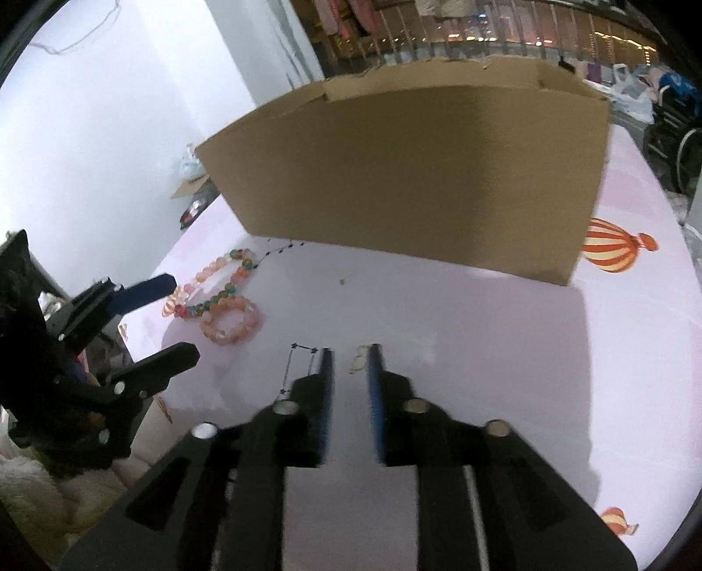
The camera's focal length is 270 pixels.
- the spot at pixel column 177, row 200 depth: 1.32 meters.
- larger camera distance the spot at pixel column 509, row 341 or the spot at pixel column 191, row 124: The spot at pixel column 191, row 124.
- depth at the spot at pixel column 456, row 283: 0.16 meters.
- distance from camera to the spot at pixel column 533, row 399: 0.10 meters.
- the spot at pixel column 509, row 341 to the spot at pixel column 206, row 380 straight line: 0.20 meters.
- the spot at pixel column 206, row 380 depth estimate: 0.17 meters.
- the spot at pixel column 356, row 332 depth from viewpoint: 0.16 meters.
